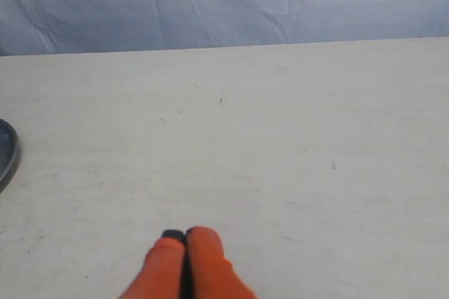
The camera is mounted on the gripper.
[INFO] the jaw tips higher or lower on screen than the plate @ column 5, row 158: lower
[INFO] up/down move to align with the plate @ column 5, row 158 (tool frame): down: 9.5 cm
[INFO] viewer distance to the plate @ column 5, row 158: 46.0 cm
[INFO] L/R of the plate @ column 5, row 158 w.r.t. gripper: left
